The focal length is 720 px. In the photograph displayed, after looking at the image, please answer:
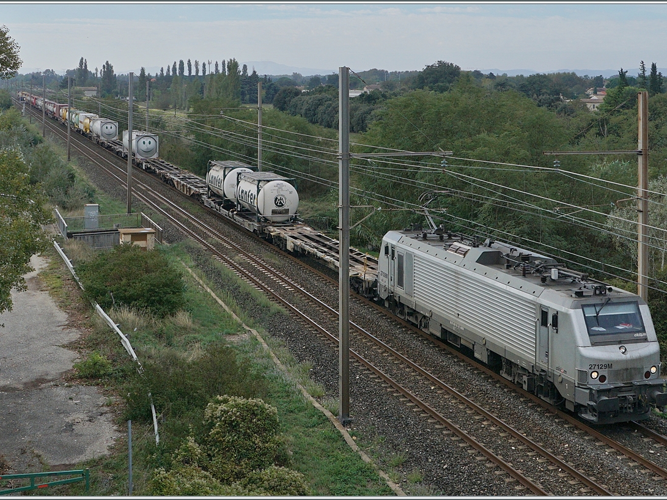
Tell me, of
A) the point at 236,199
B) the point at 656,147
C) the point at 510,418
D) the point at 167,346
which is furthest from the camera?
the point at 656,147

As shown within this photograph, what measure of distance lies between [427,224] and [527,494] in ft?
62.9

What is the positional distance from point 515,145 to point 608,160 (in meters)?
14.1

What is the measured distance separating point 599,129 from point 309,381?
41.3 meters

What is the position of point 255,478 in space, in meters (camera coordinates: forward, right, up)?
(12.17, -1.33, -3.88)

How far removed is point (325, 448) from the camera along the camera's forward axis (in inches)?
565

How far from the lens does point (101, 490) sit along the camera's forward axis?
1208 centimetres

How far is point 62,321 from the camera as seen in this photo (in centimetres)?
2280

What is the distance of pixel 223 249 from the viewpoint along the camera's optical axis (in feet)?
111

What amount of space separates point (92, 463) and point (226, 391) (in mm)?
3043

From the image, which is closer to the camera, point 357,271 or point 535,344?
point 535,344

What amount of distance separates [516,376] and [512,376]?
0.61 feet

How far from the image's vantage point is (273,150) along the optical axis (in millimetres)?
49375

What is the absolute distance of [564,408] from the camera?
638 inches

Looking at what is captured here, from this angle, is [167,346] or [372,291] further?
[372,291]

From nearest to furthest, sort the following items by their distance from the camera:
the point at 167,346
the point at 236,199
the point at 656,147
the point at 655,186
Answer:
the point at 167,346 → the point at 655,186 → the point at 236,199 → the point at 656,147

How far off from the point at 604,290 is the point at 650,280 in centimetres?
982

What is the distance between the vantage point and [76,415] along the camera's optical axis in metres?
15.6

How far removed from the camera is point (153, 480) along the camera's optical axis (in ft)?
37.6

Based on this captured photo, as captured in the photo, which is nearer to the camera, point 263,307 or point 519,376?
point 519,376

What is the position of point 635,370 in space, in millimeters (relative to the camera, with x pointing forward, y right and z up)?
(14550, 6138, -2441)

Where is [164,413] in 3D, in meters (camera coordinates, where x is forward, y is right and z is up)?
(15.04, -3.54, -3.42)

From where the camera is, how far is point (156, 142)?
57886 mm
